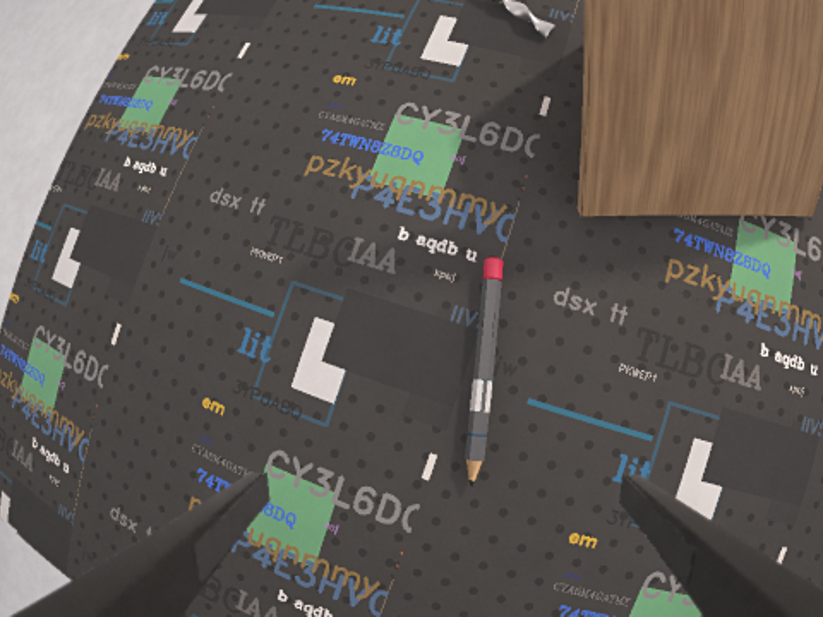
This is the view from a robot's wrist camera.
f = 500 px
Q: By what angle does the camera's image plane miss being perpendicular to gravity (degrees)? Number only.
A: 13
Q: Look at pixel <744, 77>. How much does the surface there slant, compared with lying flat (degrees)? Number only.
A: 51
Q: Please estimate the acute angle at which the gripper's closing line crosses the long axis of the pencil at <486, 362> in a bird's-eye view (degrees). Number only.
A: 84
